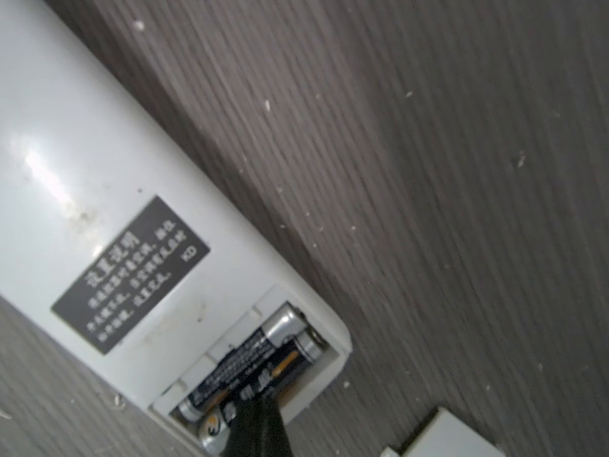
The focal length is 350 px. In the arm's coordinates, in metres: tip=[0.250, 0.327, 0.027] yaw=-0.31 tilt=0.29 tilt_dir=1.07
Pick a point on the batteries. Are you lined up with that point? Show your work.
Batteries: at (247, 353)
Going straight down, the gripper lands at: (252, 380)
Error right in the image ≈ -0.003 m
Error up in the image ≈ 0.018 m
Image right, in the arm's axes = (cos(yaw), sin(yaw)) = (cos(-0.31), sin(-0.31)) = (0.952, -0.305)
Image up, in the arm's axes = (-sin(yaw), cos(yaw)) = (0.305, 0.952)
Move = error right × image right + error up × image up = -0.003 × (0.952, -0.305) + 0.018 × (0.305, 0.952) = (0.003, 0.018) m
Target = tip + move = (0.250, 0.327) + (0.003, 0.018) = (0.253, 0.345) m
Distance to move = √(0.003² + 0.018²) = 0.018 m
Lined up (within 0.02 m)? 0.018 < 0.02, so yes
